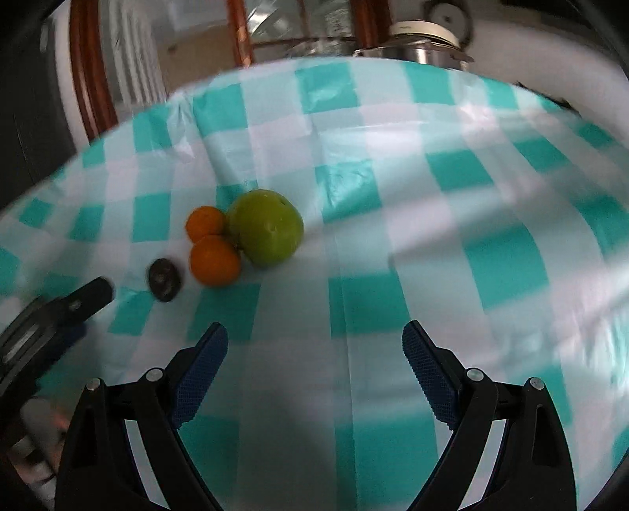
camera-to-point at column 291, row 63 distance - 19 cm
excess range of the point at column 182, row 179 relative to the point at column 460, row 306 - 8 cm
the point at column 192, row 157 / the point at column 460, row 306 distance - 30 cm
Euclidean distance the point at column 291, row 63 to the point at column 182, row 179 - 18 cm
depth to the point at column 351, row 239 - 21 cm
